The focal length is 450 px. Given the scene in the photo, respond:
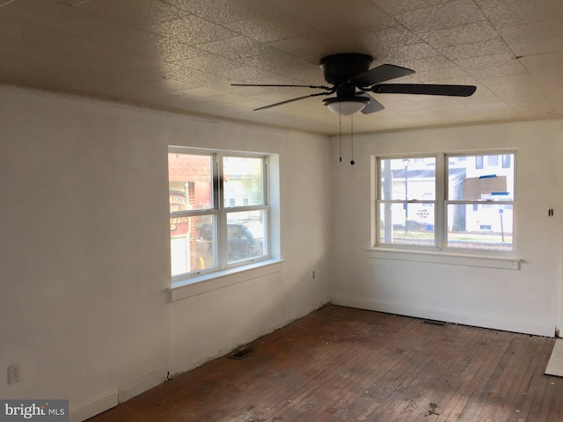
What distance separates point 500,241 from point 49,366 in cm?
460

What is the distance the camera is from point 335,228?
242 inches

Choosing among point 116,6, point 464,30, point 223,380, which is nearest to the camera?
point 116,6

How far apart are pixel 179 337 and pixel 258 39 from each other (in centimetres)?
280

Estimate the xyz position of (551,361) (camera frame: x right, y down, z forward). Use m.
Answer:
(2.47, 1.38, 4.10)

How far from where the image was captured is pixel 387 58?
2.38m

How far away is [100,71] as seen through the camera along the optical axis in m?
2.57

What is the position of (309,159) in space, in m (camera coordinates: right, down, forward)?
(0.35, -0.65, 5.66)

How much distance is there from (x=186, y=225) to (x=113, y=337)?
1199 millimetres

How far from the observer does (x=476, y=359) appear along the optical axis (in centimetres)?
421

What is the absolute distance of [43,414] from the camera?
2.95 meters

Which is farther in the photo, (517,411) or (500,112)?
(500,112)

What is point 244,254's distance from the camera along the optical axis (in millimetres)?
4875

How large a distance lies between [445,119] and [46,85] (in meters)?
3.69

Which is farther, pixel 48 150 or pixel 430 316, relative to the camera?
pixel 430 316

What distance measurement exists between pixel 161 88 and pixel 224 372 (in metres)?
2.48

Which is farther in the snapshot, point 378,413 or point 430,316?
point 430,316

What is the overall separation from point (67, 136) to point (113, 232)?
77 cm

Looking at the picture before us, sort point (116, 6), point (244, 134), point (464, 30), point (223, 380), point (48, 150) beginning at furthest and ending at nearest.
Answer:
point (244, 134), point (223, 380), point (48, 150), point (464, 30), point (116, 6)

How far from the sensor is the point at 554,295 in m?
4.73

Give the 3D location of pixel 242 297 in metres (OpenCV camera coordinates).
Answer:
(-0.40, 0.89, 4.62)

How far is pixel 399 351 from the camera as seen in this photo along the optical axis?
443cm

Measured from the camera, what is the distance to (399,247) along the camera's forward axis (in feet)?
18.9
